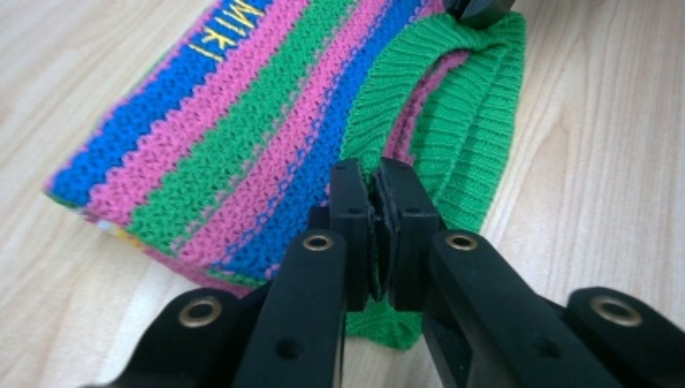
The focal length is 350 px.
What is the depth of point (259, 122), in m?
0.113
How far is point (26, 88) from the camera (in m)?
0.171
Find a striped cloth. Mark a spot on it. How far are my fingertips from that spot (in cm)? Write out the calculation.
Where the fingertips would meet: pixel (374, 214), depth ≈ 11.2 cm
Striped cloth: pixel (296, 84), depth ≈ 13.1 cm
Ahead = object depth - fingertip depth = 13.1 - 11.2 = 1.9 cm
Right of the fingertips ≈ -2.7 cm
Down from the fingertips ≈ -4.7 cm
Total distance = sqrt(ahead^2 + right^2 + down^2) = sqrt(1.9^2 + (-2.7)^2 + (-4.7)^2) = 5.7 cm
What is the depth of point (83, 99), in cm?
16.4
